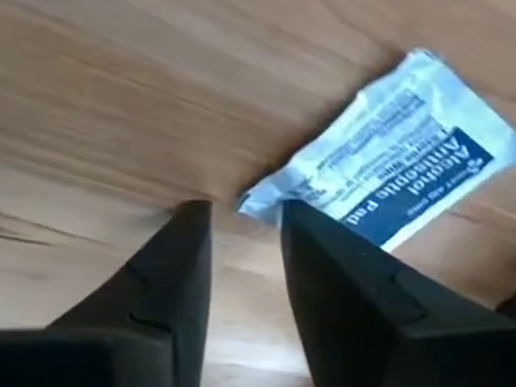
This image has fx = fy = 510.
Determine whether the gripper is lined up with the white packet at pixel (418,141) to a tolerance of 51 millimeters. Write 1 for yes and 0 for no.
1
